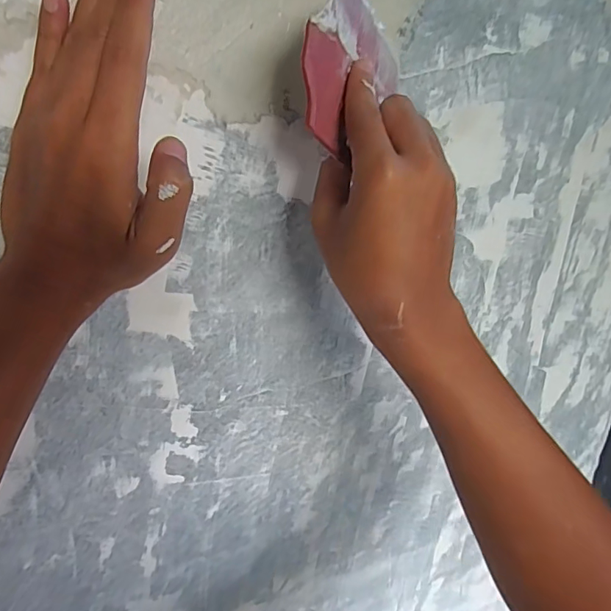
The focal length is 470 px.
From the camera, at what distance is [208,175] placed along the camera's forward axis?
297 mm

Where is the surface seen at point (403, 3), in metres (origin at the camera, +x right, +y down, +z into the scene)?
(0.067, -0.209, 0.323)

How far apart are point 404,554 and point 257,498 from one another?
0.237 metres

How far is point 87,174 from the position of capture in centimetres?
20.7

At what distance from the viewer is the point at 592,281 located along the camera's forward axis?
546mm

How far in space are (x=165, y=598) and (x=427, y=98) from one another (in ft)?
1.475

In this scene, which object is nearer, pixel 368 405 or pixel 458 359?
pixel 458 359

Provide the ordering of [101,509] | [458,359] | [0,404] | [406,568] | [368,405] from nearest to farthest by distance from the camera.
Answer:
1. [0,404]
2. [458,359]
3. [101,509]
4. [368,405]
5. [406,568]

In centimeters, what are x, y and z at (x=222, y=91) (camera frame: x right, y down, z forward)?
(-5.1, -13.1, 28.4)

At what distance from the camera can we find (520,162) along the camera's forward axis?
1.420 ft

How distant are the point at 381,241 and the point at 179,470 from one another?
0.775ft

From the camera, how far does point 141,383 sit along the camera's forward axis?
1.051 ft

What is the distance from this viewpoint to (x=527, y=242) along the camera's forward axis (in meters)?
0.474

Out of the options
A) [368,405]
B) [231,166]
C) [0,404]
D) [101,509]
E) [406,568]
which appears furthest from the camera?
[406,568]

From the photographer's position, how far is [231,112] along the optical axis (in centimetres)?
29.2

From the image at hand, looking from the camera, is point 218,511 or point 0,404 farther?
point 218,511

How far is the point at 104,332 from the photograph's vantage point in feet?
0.971

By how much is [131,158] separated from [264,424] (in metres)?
0.243

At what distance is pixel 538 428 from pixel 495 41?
295mm

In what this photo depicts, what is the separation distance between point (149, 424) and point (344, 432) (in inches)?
7.08

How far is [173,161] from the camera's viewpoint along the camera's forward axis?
0.216 meters

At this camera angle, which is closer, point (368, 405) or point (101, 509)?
point (101, 509)

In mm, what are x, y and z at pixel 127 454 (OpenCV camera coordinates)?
(-126, 105, 332)
